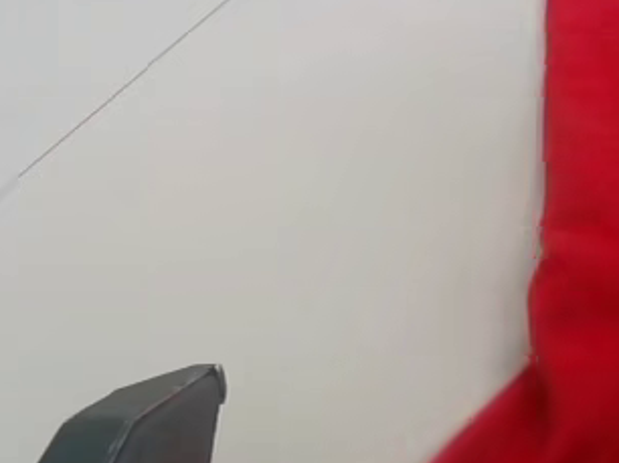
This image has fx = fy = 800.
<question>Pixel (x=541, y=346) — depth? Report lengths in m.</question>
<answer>around 0.185 metres</answer>
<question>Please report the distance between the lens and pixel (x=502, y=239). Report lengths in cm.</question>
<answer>around 22.9 centimetres</answer>
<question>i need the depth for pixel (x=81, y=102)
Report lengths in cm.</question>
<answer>around 32.6 centimetres</answer>
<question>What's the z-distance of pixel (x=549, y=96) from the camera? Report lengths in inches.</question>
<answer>around 11.0 inches</answer>
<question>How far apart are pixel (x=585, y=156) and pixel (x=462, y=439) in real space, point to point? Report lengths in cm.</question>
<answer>around 11.7 centimetres</answer>
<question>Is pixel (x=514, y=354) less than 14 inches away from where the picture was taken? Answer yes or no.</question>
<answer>yes</answer>
